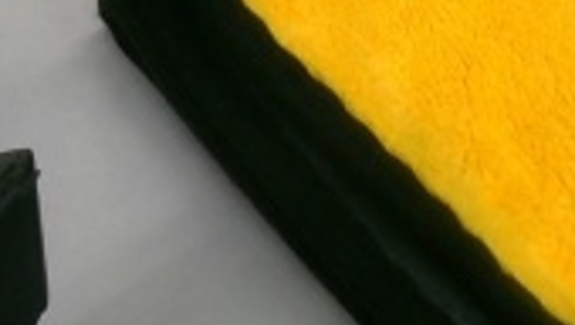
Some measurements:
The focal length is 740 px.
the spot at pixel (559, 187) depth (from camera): 0.154 meters
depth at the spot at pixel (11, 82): 0.156 meters
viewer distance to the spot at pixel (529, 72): 0.165 meters
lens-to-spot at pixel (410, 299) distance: 0.139 meters
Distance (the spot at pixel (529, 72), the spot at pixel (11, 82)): 0.114 meters
